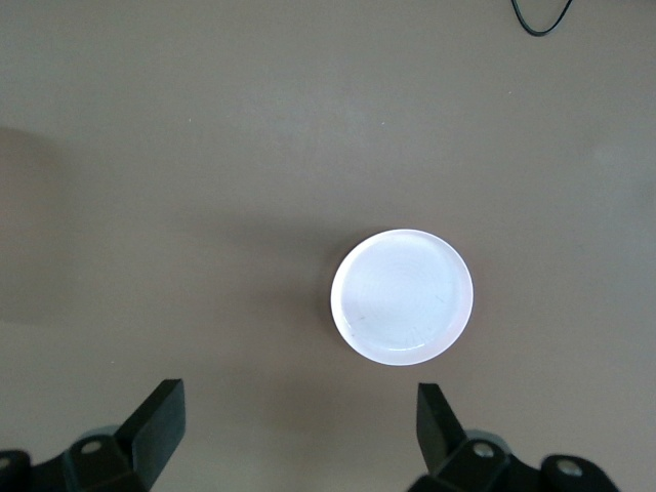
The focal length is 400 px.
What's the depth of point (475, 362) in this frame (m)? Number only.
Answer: 0.550
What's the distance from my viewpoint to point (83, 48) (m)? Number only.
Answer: 0.478
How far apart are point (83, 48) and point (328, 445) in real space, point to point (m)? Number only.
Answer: 0.615
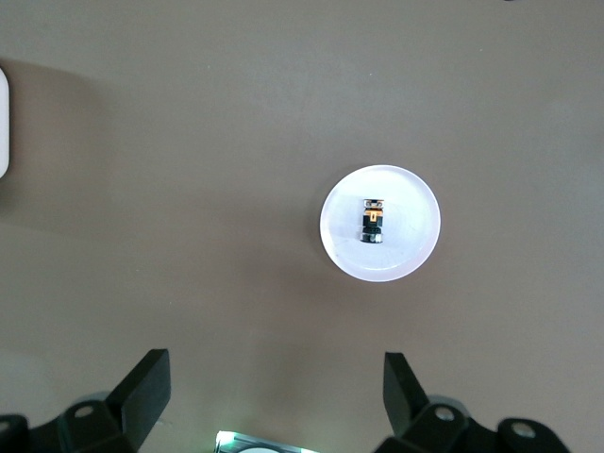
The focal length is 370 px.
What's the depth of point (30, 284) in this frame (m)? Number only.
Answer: 0.632
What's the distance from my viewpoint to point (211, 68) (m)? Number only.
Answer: 0.543
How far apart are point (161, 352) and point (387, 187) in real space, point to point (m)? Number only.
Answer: 0.472
